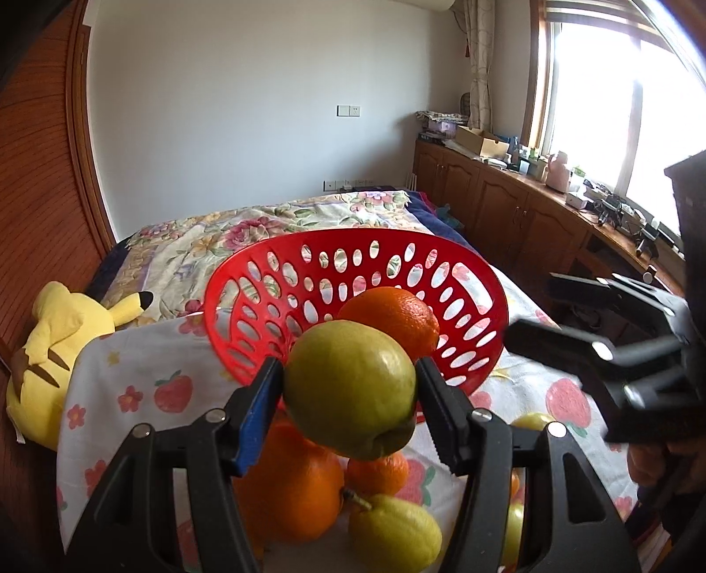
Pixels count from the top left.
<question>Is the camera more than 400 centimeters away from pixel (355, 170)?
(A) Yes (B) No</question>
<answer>B</answer>
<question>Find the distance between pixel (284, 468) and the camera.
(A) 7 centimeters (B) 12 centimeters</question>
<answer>B</answer>
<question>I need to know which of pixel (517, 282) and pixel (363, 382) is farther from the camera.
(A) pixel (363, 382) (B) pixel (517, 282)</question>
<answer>B</answer>
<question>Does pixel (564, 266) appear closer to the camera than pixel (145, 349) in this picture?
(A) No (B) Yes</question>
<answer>A</answer>
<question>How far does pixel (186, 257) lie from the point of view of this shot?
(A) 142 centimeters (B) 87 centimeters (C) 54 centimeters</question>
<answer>B</answer>
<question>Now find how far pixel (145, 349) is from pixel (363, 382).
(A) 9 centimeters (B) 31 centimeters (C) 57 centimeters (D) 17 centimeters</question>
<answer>B</answer>
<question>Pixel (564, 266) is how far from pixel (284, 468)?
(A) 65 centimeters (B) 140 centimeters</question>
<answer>B</answer>
